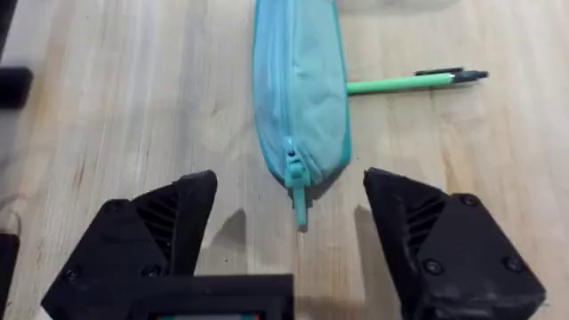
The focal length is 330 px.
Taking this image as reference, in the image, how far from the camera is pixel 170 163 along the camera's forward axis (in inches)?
12.04

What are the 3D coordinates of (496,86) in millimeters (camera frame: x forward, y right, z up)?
(310, 199, 66)

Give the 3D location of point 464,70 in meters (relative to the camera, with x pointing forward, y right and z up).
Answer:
(0.316, 0.171, 0.083)

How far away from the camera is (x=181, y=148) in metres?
0.309

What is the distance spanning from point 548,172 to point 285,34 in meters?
0.256

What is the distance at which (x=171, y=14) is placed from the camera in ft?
1.167

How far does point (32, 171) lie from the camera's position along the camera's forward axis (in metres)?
0.311

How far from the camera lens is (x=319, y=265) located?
0.894ft

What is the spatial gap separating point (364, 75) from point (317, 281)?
0.649ft

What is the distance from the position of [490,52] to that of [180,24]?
32.1 centimetres

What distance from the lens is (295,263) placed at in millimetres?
274

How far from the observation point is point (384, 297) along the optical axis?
26.3 centimetres

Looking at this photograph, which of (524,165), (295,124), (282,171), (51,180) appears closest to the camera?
(295,124)

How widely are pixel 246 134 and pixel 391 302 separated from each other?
7.53 inches

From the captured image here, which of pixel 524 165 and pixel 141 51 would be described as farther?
pixel 141 51

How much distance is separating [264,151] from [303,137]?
0.200 feet

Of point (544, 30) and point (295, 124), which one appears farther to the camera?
point (544, 30)

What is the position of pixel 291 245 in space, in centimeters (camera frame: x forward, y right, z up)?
(27.8, 0.2, -7.7)

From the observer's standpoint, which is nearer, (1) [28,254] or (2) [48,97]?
(1) [28,254]

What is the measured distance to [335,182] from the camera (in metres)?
0.291

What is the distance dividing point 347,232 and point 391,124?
0.108 meters

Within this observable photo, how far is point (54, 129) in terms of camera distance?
323mm

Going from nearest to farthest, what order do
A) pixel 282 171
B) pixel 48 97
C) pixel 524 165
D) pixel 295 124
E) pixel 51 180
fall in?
pixel 295 124
pixel 282 171
pixel 524 165
pixel 51 180
pixel 48 97
